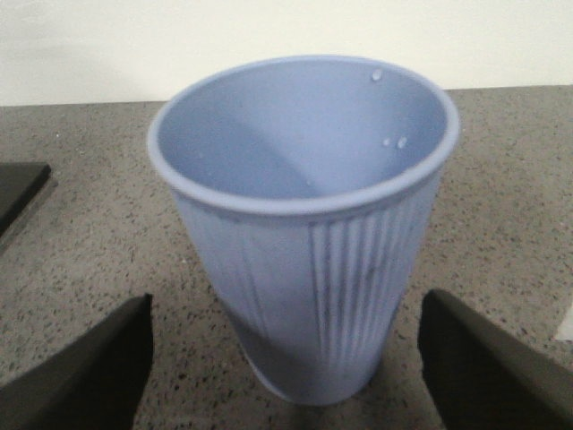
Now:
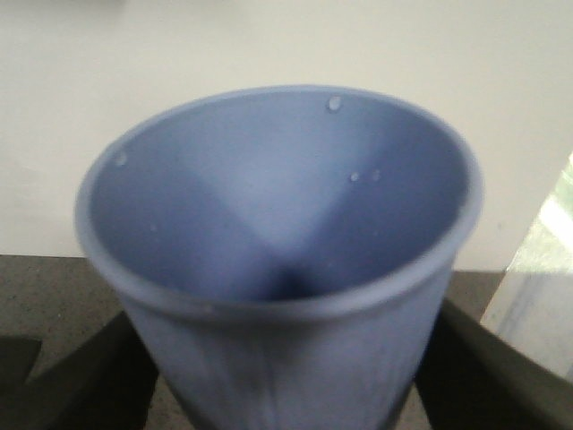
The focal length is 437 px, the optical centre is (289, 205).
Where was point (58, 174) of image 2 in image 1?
out of view
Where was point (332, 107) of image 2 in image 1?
moved
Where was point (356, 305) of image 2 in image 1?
moved
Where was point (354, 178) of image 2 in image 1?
moved
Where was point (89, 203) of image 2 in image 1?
moved
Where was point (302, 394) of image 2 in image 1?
moved
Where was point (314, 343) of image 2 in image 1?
moved
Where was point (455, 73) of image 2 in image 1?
out of view
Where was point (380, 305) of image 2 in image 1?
moved
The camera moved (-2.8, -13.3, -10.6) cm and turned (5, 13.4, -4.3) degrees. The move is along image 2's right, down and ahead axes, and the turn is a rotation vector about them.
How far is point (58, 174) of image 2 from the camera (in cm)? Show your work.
In image 1: out of view, so can't triangulate
Estimated depth ≈ 40.6 cm
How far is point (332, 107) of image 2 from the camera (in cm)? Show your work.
In image 1: it moved, so can't triangulate
Estimated depth ≈ 13.4 cm
